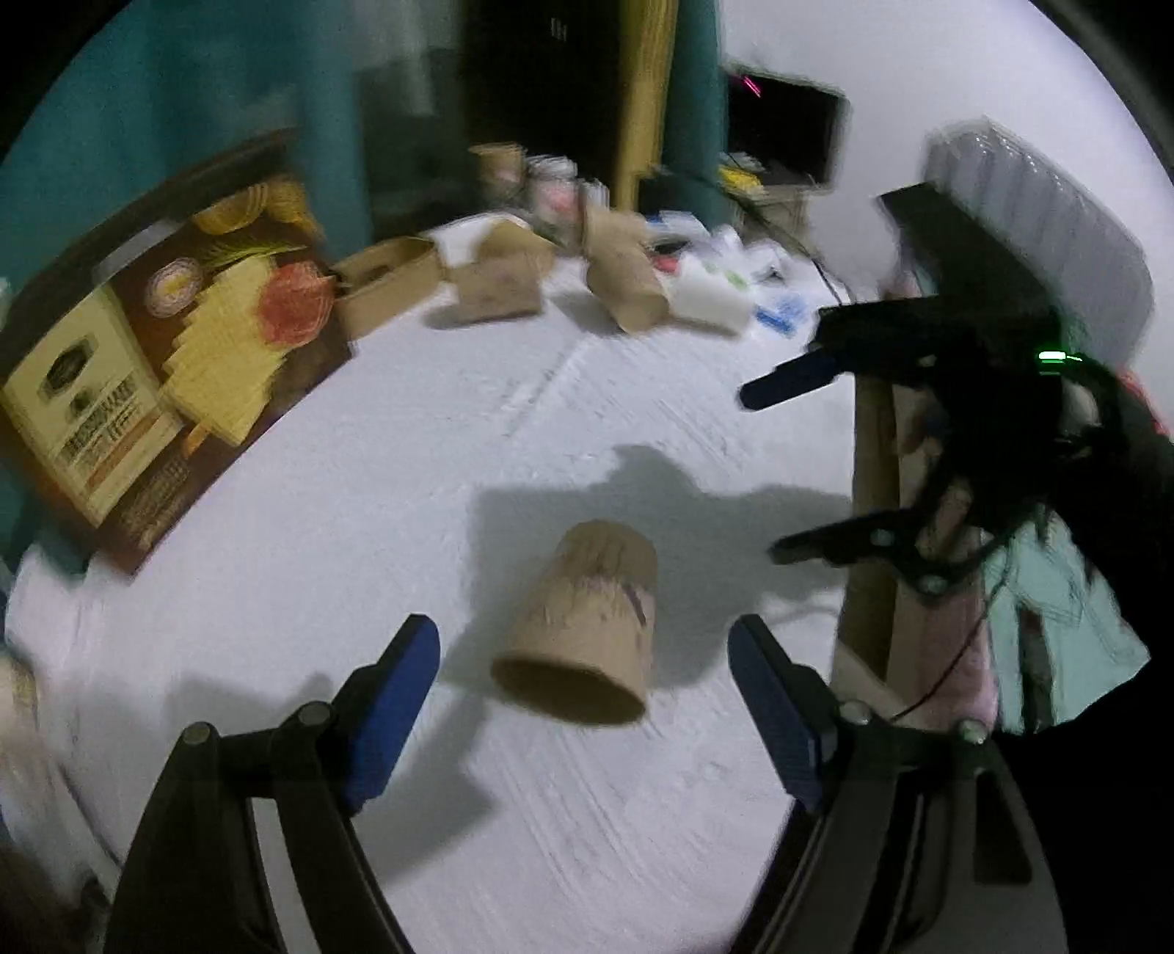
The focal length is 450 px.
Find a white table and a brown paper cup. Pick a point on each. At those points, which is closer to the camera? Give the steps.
White table: at (441, 441), depth ≈ 33.5 cm
Brown paper cup: at (584, 632), depth ≈ 17.3 cm
Depths: 17.3 < 33.5
Closer to the camera: brown paper cup
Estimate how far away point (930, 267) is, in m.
0.116
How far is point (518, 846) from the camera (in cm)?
16.8
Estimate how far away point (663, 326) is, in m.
0.433
